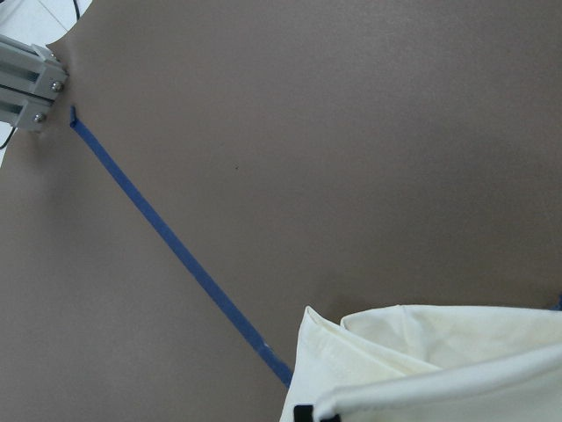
From this vantage point, how far off is pixel <414, 365>? Measure in mm. Approx. 199 millimeters
From this vantage point, how far off is pixel <87, 238>? Measure in mm. Approx. 341 millimeters
From this vantage point, how far off is pixel <54, 35>? Measure in mm. Approx. 542 millimeters
From this vantage point, how far off is pixel <17, 137>? Measure in mm. Approx. 391 millimeters
From this vantage point, how far off is pixel <163, 274>? Measure in mm. Approx. 302 millimeters
From this vantage point, how far off is pixel <433, 175>? Measure in mm. Approx. 220 millimeters
Between pixel <17, 137> and pixel <87, 238>, how far is it? Measure in mm. Approx. 141 millimeters
What is the distance between the camera and pixel <303, 403>? Measure in mm. Approx. 214 millimeters
